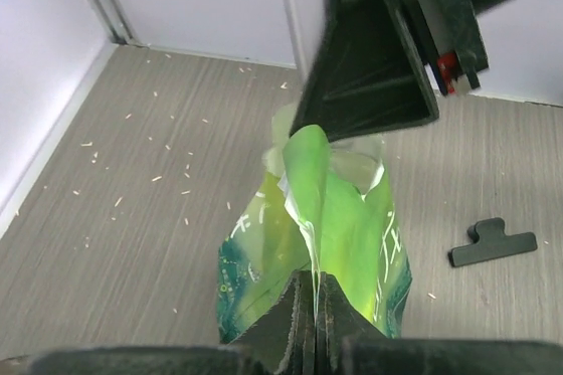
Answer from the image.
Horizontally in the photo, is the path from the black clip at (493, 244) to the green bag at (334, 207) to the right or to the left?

left

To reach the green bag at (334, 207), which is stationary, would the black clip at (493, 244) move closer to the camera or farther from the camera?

closer

